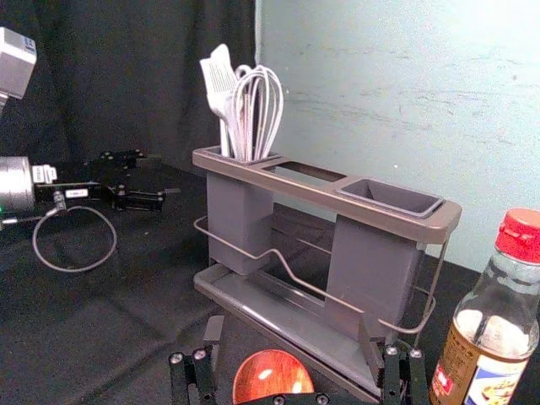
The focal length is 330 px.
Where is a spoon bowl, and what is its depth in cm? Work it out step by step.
Location: (270, 376)
Edges: (233, 380), (305, 368)
Apparent span = √((305 − 233)² + (380 − 368)²) = 73 px
Real span ≈ 5.6 cm
Distance = focal length × real span / apparent span = 330 × 5.6 / 73 = 25.3 cm
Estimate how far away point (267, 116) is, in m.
0.300
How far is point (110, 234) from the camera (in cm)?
48.1
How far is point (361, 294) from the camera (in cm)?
24.8
